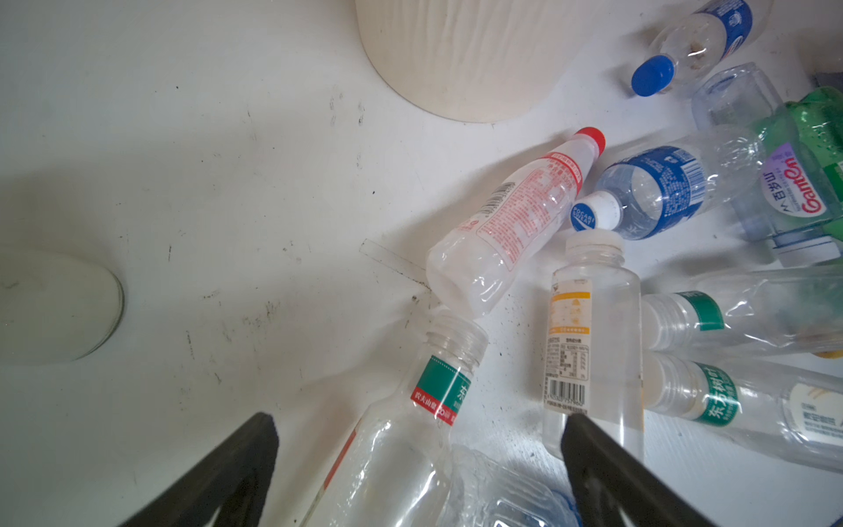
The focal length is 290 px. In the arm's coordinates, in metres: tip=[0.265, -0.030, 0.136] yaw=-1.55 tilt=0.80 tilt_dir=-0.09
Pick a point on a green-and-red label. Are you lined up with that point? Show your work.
Green-and-red label: pixel (443, 385)
Spot straight below the gripper: (402, 406)
Gap right in the image ≈ 0.024 m
Gap up in the image ≈ 0.010 m
Image right, in the arm's axes = (cos(yaw), sin(yaw)) = (cos(-1.55), sin(-1.55)) = (0.021, -1.000)
Image up, in the arm's axes = (-sin(yaw), cos(yaw)) = (1.000, 0.021)
Move = gap right × image right + gap up × image up = 0.024 × (0.021, -1.000) + 0.010 × (1.000, 0.021) = (0.011, -0.024) m
Target = tip + move = (0.265, -0.030) + (0.011, -0.024) = (0.276, -0.054) m
Length of the move = √(0.011² + (-0.024)²) = 0.026 m
Lined up (within 0.02 m)? 0.026 ≥ 0.02, so no
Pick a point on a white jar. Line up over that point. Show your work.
White jar: pixel (472, 59)
Spot straight below the gripper: (402, 406)
Gap right in the image ≈ 0.048 m
Gap up in the image ≈ 0.222 m
Image right, in the arm's axes = (cos(yaw), sin(yaw)) = (cos(-1.55), sin(-1.55)) = (0.021, -1.000)
Image up, in the arm's axes = (-sin(yaw), cos(yaw)) = (1.000, 0.021)
Move = gap right × image right + gap up × image up = 0.048 × (0.021, -1.000) + 0.222 × (1.000, 0.021) = (0.223, -0.043) m
Target = tip + move = (0.265, -0.030) + (0.223, -0.043) = (0.488, -0.073) m
Length of the move = √(0.223² + (-0.043)²) = 0.227 m
Already lined up (within 0.02 m)? 0.227 ≥ 0.02, so no
